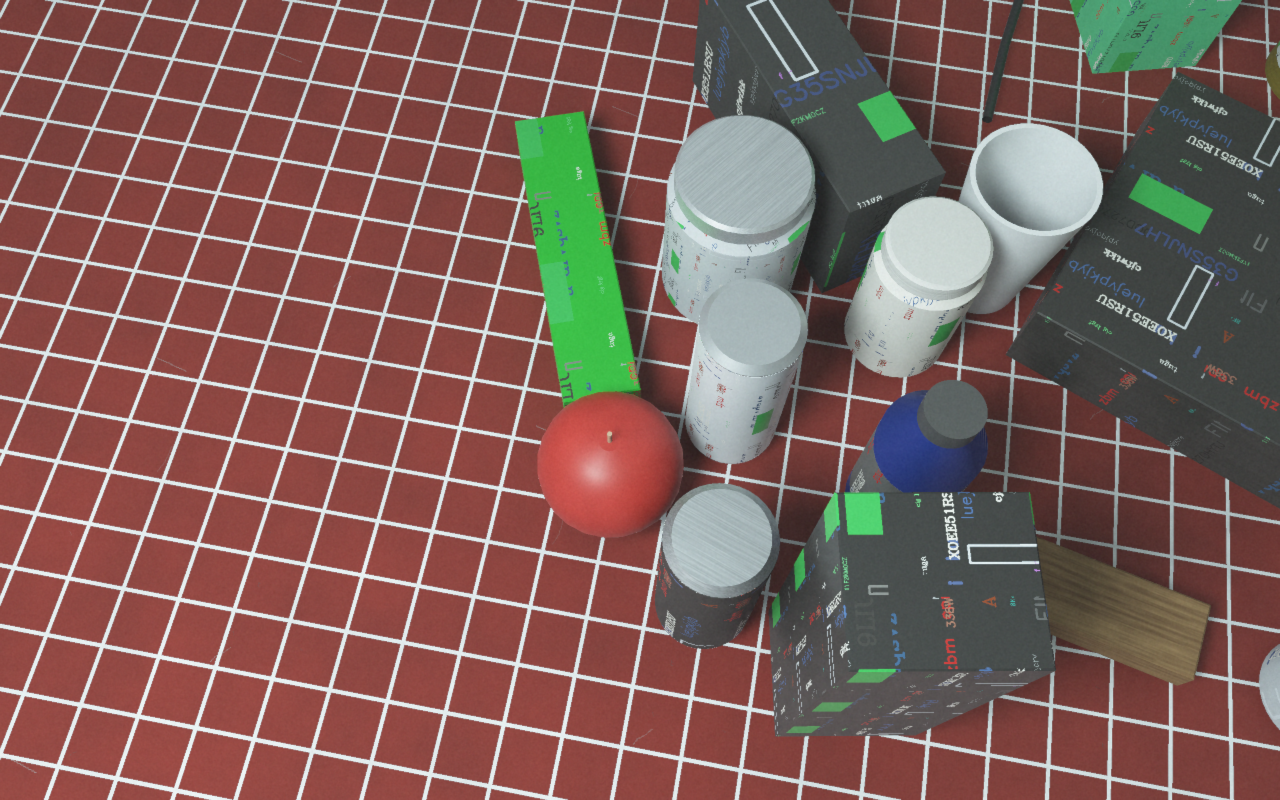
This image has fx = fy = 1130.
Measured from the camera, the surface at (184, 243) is 71 centimeters away.
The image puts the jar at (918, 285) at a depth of 58 centimeters.
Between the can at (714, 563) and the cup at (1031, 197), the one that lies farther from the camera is the cup.
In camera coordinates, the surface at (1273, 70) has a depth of 76 centimeters.
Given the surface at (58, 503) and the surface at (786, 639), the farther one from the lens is the surface at (58, 503).
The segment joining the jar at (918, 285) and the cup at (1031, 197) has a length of 13 centimeters.
